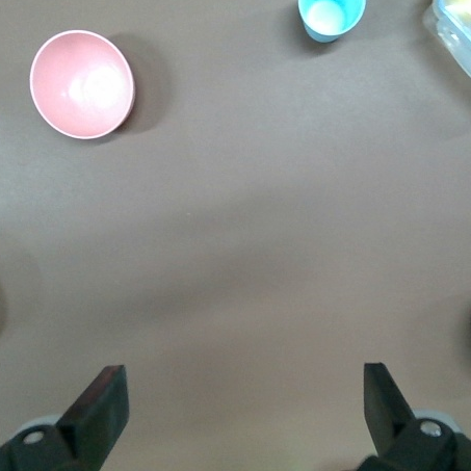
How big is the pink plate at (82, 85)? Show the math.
Physical size ≈ 13.3 cm
Opposite edges: (46, 119), (117, 49)
Apparent size = sqrt((117 - 46)^2 + (119 - 49)^2) = 100 px
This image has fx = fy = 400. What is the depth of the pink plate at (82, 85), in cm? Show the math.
Distance from the camera = focal length * physical size / apparent size = 400 * 13.3 / 100 = 53.2 cm
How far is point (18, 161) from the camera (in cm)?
59.5
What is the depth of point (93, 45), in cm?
53.1
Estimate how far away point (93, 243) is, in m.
0.616
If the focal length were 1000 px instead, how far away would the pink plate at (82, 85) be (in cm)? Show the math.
Distance from the camera = focal length * physical size / apparent size = 1000 * 13.3 / 100 = 133.0 cm
